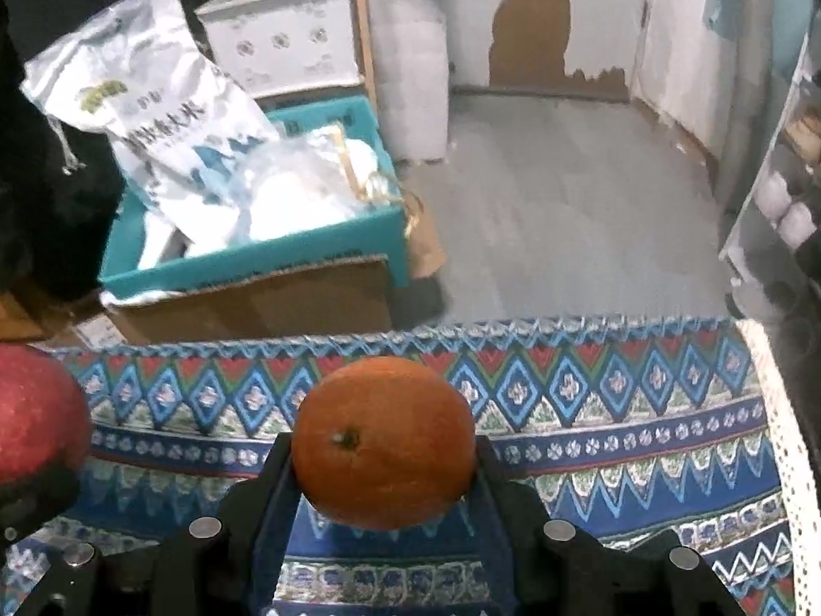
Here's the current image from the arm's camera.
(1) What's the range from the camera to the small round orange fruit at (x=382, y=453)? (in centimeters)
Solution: Approximately 9.0 centimeters
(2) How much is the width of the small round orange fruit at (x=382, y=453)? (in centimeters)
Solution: Approximately 4.3 centimeters
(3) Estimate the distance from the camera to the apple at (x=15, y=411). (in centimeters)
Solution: Approximately 11.0 centimeters
